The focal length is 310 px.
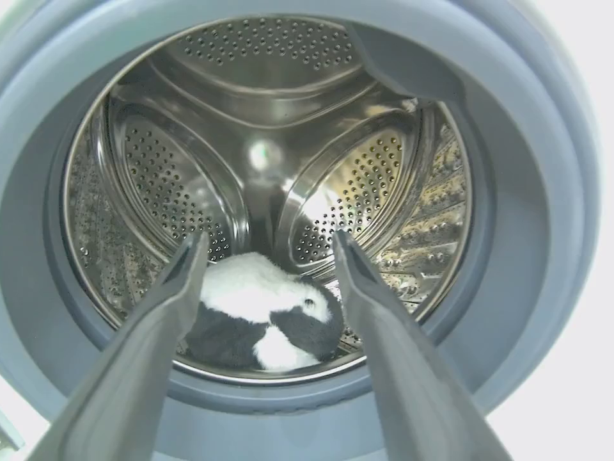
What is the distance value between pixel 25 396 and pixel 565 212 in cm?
31.6

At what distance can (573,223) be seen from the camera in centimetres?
15.6

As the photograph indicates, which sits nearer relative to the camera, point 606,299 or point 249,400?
point 606,299

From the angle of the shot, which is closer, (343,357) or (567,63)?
(567,63)

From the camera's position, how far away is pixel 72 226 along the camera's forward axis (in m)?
0.225

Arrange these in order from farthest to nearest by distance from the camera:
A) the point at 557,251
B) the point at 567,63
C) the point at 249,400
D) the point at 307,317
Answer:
the point at 307,317
the point at 249,400
the point at 557,251
the point at 567,63

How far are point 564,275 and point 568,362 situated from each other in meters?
0.077

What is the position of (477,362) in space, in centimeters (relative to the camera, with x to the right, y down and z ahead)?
(11.0, 8.6, 21.4)

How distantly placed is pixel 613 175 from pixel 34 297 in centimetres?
32.1

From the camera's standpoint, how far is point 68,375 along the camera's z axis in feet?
0.616

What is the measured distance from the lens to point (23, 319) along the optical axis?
0.162m

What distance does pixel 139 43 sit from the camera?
109mm

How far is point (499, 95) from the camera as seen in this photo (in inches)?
5.03

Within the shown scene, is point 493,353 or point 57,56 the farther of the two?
point 493,353

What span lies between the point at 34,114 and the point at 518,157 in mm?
211

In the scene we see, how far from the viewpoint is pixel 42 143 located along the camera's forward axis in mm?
147

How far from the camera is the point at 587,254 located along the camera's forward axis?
16.9 centimetres

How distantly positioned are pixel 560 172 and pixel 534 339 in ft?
0.332

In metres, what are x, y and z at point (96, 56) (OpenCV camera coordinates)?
(-0.080, -0.066, 0.107)

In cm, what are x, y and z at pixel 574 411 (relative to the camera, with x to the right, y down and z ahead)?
(18.5, 12.5, 22.5)

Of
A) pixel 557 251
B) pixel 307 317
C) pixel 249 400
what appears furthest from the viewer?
pixel 307 317

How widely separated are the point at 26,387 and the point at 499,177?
30.0 cm

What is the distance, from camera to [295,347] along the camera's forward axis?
1.199 ft
